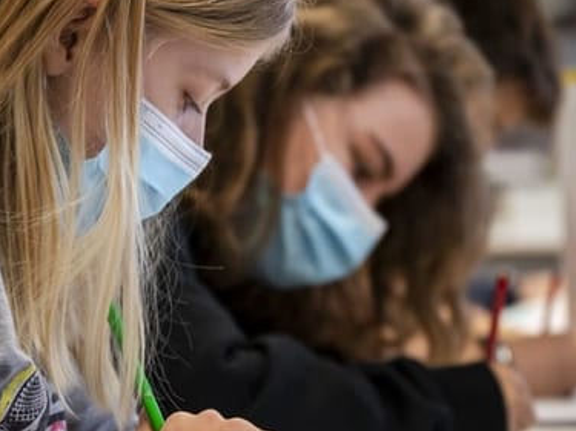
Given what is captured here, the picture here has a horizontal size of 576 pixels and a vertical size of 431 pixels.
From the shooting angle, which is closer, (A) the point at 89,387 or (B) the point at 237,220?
(A) the point at 89,387

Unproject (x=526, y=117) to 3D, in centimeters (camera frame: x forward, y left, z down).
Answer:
(209, -28, -12)

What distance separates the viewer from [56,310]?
3.28ft

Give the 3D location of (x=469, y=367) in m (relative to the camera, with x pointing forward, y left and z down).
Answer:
(1.44, -0.15, 0.12)

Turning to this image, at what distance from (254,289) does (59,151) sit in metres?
0.66

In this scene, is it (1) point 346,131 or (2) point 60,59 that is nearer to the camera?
(2) point 60,59

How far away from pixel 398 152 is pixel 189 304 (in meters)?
0.36

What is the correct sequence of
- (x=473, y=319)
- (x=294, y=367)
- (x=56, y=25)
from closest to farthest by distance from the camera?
(x=56, y=25), (x=294, y=367), (x=473, y=319)

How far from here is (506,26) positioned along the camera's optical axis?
2.11 metres

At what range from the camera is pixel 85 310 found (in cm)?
106

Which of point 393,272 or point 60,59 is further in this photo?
point 393,272

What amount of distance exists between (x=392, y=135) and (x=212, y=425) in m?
0.67

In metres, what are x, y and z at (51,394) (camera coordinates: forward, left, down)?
(1.02, 0.14, 0.10)

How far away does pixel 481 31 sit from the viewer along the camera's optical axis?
2.12 metres

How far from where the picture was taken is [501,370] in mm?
1488

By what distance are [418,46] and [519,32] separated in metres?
0.45

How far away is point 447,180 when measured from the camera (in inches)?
70.2

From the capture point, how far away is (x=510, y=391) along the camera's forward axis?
1457 millimetres

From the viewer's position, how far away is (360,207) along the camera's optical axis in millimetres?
1597

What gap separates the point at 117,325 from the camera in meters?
1.10

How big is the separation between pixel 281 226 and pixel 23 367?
0.64m

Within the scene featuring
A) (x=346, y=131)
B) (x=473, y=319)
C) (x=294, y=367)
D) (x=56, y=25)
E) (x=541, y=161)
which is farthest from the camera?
(x=541, y=161)

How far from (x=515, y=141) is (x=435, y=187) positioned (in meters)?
2.77
